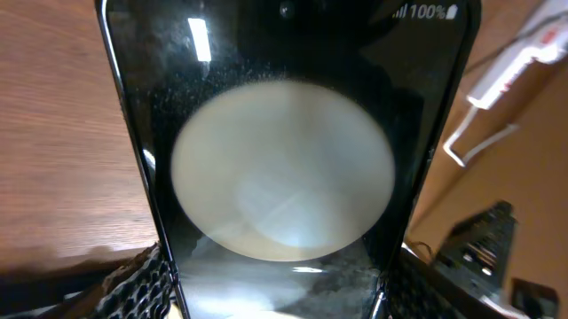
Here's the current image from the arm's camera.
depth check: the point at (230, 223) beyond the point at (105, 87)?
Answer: No
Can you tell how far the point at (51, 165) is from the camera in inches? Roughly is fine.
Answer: Approx. 7 in
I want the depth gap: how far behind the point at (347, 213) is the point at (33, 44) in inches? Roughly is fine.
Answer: Approx. 3 in
